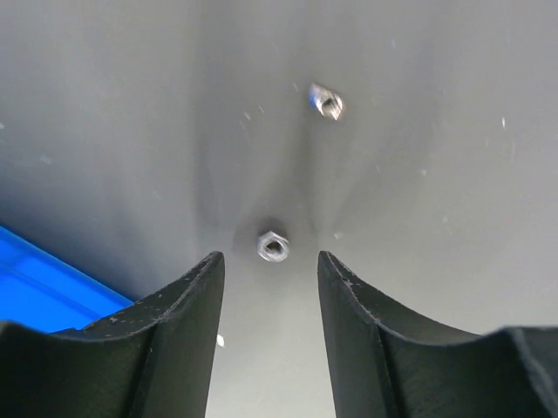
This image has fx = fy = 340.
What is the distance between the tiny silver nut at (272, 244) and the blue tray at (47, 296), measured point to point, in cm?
10.0 cm

